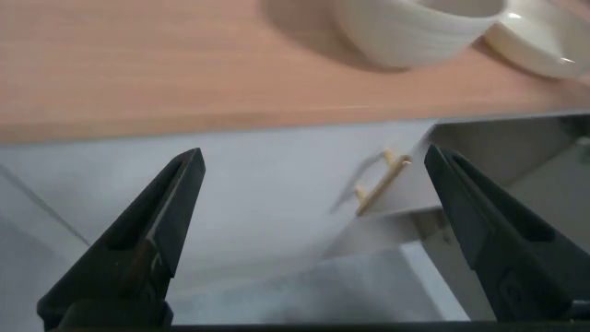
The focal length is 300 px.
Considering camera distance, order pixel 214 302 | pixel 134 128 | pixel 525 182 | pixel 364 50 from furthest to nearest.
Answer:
pixel 214 302 > pixel 525 182 > pixel 364 50 > pixel 134 128

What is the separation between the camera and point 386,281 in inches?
37.91

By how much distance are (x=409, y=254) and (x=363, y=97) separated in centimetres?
94.4

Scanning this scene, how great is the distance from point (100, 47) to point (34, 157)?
0.255 feet

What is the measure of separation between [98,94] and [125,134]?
2.6 centimetres

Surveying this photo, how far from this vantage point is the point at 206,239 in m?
0.397

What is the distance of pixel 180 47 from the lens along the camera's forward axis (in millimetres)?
206

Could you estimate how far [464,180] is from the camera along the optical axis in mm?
104

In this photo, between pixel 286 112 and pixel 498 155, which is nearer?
pixel 286 112

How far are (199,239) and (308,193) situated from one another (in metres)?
0.160

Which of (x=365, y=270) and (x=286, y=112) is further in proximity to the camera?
(x=365, y=270)

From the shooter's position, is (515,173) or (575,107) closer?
(575,107)

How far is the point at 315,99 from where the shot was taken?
205 mm

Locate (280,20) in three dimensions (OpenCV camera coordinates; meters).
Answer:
(-0.012, -0.130, 0.260)

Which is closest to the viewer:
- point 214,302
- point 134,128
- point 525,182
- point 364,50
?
point 134,128

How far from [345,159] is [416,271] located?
0.867 meters

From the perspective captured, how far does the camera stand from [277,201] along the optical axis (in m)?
0.345

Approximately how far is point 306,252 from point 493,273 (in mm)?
556

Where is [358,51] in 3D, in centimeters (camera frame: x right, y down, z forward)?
(5.5, -10.2, 25.8)

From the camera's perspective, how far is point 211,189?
282mm

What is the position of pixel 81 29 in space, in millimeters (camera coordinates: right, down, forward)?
(-139, -91, 194)

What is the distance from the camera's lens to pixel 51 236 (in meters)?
0.274

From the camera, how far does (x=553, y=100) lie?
285 mm
